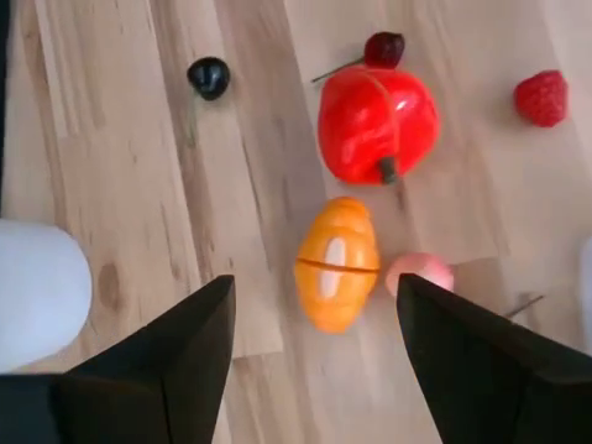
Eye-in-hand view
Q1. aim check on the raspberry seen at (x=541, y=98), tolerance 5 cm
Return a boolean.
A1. False

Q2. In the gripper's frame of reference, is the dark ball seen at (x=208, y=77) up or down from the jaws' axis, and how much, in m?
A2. Up: 0.052 m.

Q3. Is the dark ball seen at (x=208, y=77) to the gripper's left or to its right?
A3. Left.

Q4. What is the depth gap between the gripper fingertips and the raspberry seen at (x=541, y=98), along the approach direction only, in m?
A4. 0.108 m.

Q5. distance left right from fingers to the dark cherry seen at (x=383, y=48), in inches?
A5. Right: 1.7 in.

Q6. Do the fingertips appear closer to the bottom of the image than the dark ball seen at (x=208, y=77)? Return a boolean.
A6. True.

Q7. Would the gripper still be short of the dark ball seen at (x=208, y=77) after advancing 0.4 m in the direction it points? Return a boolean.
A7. False

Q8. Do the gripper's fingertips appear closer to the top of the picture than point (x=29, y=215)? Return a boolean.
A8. False.

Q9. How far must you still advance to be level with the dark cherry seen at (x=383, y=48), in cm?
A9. 13.5 cm.

